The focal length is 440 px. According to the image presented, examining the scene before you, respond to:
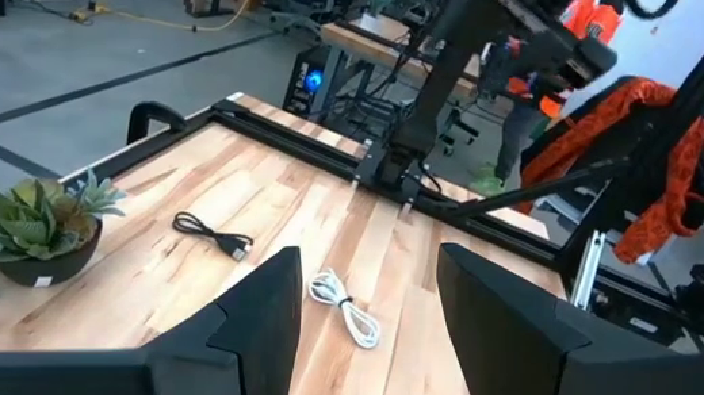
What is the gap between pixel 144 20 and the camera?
3602 mm

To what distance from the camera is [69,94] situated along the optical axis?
2.27m

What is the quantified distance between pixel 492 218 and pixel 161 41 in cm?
327.7

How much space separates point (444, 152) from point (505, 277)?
330.0 cm

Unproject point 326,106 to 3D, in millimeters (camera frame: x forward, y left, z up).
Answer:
(2390, 140, 501)

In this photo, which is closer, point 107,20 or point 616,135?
point 616,135

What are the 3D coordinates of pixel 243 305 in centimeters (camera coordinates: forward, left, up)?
(7.2, 1.8, -1.8)

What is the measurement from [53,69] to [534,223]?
8.857 feet

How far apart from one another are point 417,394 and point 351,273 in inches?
7.27

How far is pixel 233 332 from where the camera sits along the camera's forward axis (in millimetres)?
63

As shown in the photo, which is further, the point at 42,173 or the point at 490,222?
the point at 42,173

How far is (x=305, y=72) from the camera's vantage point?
106.53 inches

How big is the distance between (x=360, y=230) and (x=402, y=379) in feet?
0.88

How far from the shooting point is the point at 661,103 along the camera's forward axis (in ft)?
5.49

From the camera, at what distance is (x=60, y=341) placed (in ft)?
1.29

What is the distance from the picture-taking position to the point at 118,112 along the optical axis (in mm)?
2298

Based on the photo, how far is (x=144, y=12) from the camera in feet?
12.34

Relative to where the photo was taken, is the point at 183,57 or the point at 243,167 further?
the point at 183,57

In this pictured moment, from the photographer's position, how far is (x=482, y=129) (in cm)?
391.4

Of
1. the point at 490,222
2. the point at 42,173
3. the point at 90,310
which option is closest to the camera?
the point at 90,310

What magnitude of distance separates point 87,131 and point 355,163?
1782mm

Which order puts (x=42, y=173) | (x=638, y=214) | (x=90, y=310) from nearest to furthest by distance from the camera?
(x=90, y=310), (x=42, y=173), (x=638, y=214)

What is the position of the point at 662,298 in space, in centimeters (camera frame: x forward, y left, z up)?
(85.2, -58.3, -18.9)
